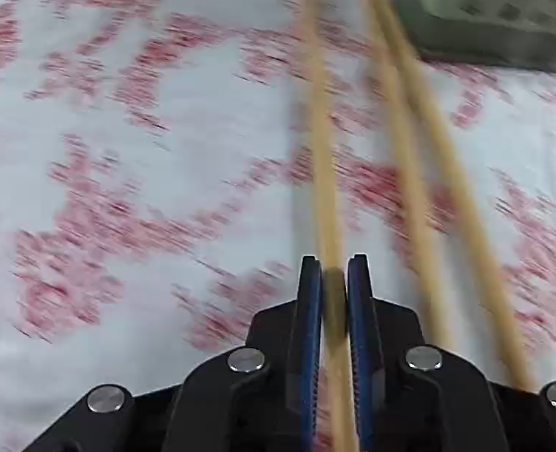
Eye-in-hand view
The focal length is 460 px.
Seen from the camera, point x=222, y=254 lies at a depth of 13.8 cm.
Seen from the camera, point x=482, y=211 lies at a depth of 15.0 cm.
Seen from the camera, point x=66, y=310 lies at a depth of 12.5 cm.
